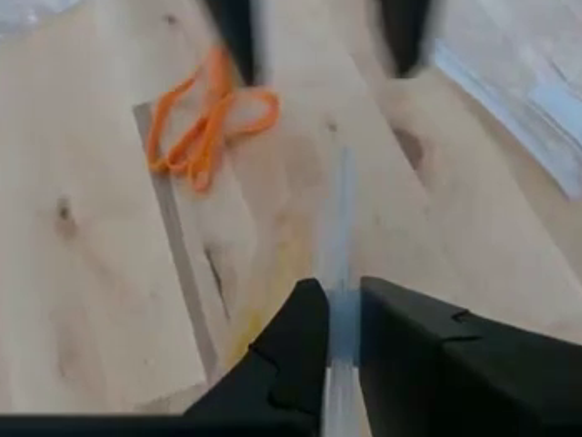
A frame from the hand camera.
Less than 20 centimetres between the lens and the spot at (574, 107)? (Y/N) N.
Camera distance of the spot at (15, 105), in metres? Roughly 0.323 metres.
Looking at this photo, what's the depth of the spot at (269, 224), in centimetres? The spot at (269, 224) sits about 27.6 centimetres away.
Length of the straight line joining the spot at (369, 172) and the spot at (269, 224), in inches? Best guess: 2.3 inches.
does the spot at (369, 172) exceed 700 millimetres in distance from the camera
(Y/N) N.
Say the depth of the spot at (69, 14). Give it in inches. Close to 13.9 inches.
